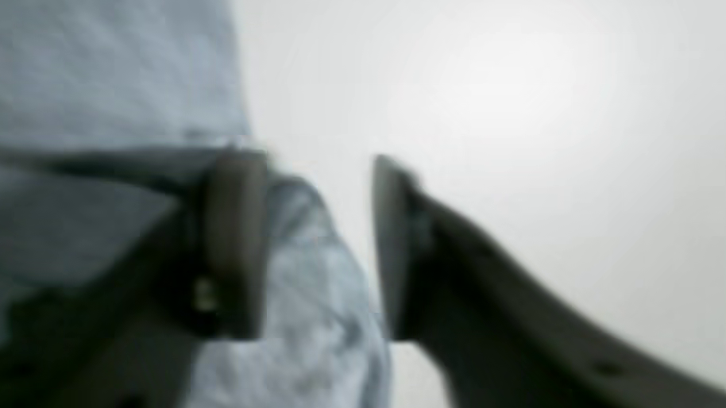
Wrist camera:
Is the camera more than 0.29m away from the surface at (605,97)?
no
From the camera, how far is the surface at (668,301) in metres? Answer in a sentence.
It's about 0.222m away.
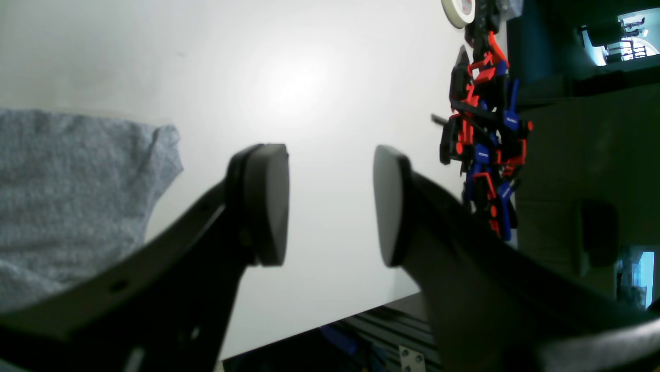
Is the camera more than 0.1m away from the surface at (262,301)?
yes
From the camera, how far is the surface at (190,123) in metres? Answer in a sentence.
It's about 0.253m away.
